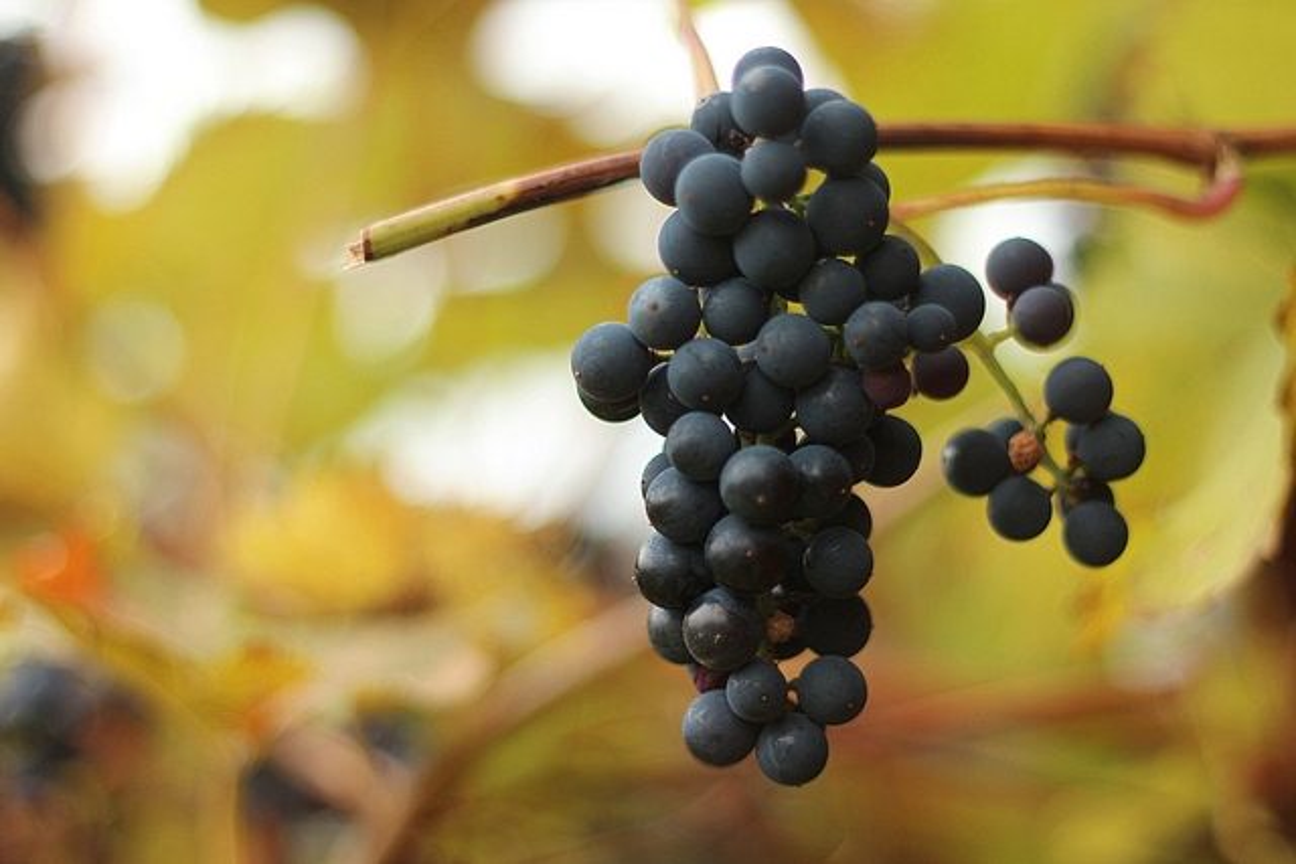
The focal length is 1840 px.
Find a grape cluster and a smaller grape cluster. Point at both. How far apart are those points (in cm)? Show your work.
Grape cluster: pixel (784, 401), depth ≈ 30.1 cm
Smaller grape cluster: pixel (1064, 403), depth ≈ 33.6 cm
Difference in the image plane ≈ 5.4 cm
Depth difference = 33.6 - 30.1 = 3.5 cm
Distance = √(difference in the image plane² + depth difference²) = √(5.4² + 3.5²) = 6.4 cm
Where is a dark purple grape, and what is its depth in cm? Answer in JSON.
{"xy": [723, 630], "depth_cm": 29.3}
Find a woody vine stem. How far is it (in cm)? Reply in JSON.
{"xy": [1019, 140], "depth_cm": 36.2}
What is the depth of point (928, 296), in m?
0.311
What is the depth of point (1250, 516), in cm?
41.1
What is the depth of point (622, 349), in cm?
30.0
